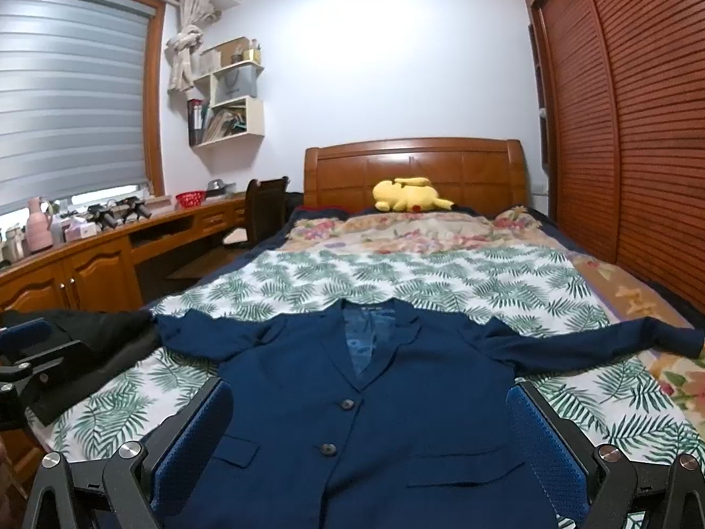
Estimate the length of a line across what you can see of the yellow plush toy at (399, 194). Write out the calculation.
Actual size ≈ 36.8 cm
Edges: (374, 196), (438, 193)
Size in the image = √((438 - 374)² + (196 - 193)²) = 64 px
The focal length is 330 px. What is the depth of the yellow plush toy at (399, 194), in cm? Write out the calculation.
Distance = focal length · actual size / size in the image = 330 · 36.8 / 64 = 189.7 cm
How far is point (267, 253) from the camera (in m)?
1.33
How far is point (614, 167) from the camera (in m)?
0.90
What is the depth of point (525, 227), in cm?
152.3
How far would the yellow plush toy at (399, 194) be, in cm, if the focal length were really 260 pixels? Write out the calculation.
Distance = focal length · actual size / size in the image = 260 · 36.8 / 64 = 149.5 cm
